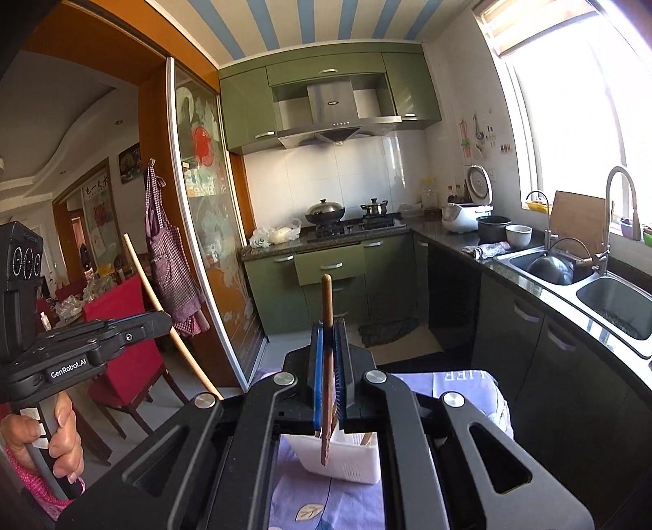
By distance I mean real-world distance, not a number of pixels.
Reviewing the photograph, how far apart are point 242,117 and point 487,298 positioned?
6.547ft

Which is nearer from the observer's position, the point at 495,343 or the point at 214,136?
the point at 495,343

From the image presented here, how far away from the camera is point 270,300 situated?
1914 mm

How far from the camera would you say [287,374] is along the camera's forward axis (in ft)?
0.265

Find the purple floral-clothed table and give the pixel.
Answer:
(326, 506)

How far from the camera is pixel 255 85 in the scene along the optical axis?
1.535 metres

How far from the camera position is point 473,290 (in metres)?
0.992

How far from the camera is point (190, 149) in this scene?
121.7 centimetres

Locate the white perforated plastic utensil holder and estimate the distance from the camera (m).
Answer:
[346, 461], 0.276 m

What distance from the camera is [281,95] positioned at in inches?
69.77

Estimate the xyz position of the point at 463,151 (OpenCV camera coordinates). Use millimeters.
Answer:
(1078, -915, 1573)

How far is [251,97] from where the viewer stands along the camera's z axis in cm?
157.5

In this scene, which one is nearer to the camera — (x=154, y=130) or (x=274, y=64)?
(x=154, y=130)

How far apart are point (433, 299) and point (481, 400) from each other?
3.919ft

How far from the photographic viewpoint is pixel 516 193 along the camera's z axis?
1.143m

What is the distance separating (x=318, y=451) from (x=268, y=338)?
1875mm

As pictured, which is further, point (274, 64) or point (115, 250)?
point (115, 250)

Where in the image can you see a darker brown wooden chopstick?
(326,310)

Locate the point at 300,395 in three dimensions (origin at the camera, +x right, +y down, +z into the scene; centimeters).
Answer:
(-0.8, 4.2, 7.5)

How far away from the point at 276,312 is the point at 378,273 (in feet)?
2.790
